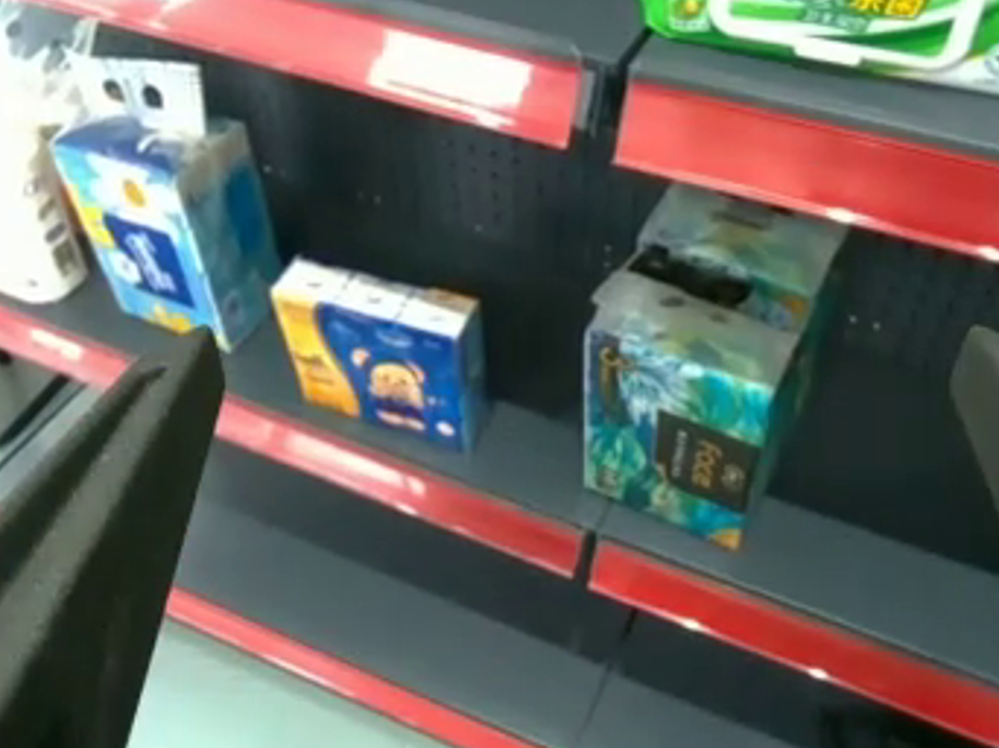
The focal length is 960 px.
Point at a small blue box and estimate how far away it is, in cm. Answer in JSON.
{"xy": [162, 188], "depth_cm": 74.2}
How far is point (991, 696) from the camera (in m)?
0.650
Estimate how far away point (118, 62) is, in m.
0.742
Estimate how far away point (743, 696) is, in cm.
101.0
